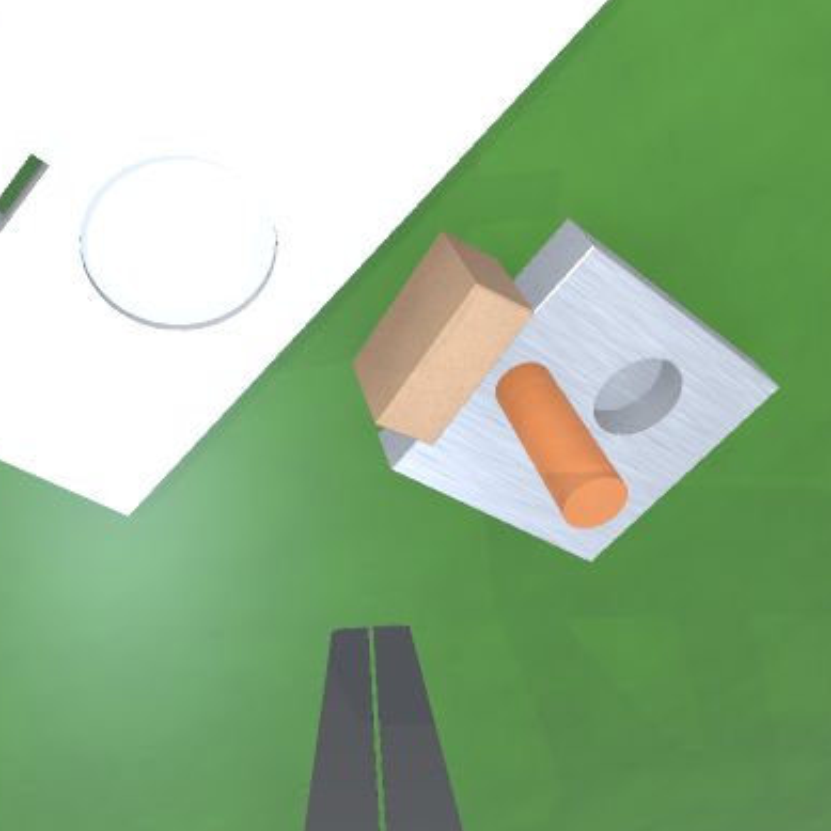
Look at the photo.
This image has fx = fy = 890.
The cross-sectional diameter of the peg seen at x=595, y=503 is 0.7 inches.
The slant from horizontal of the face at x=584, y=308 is 0 degrees.
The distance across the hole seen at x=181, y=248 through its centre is 2.0 inches.
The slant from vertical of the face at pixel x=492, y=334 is 90 degrees.
